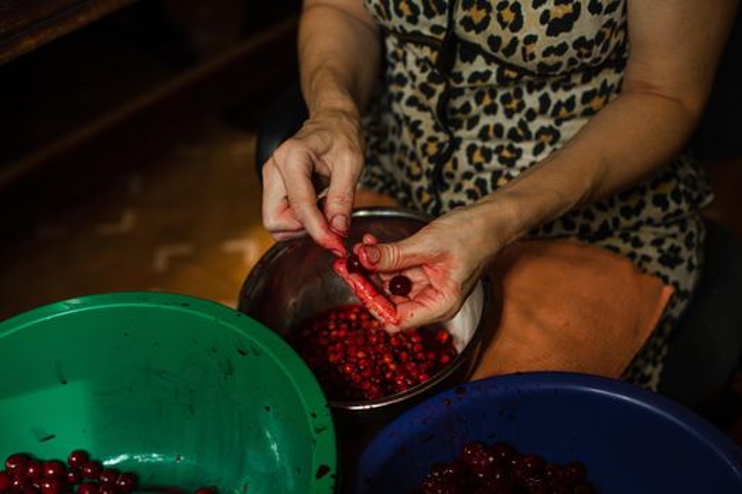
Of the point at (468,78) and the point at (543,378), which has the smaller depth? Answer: the point at (543,378)
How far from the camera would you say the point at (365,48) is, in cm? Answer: 117.3 cm
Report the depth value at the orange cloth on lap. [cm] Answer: 104.3 cm
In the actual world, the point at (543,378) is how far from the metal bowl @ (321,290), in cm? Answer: 29.5 cm
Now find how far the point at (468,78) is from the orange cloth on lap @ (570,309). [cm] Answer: 24.9 cm
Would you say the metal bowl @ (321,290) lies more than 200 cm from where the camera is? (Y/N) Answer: N
